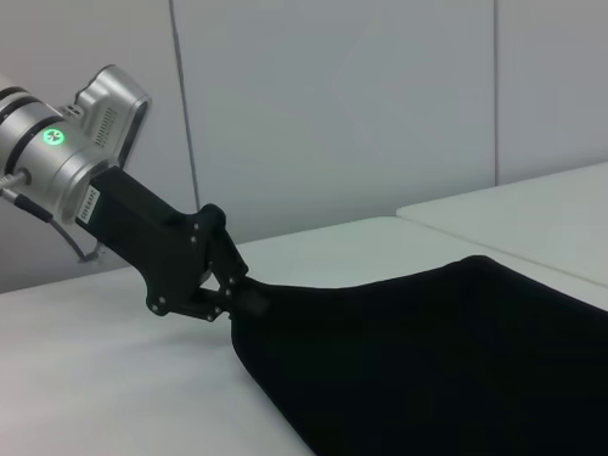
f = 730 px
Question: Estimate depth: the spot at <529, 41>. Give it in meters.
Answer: 0.961 meters

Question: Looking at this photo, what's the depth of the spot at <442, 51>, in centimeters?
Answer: 91.9 centimeters

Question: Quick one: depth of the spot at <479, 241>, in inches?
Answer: 29.2 inches

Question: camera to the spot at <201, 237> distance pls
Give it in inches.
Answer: 19.7 inches

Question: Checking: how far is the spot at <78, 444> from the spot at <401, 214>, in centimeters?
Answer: 52.8 centimeters

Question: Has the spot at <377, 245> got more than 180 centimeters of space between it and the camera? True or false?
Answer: false

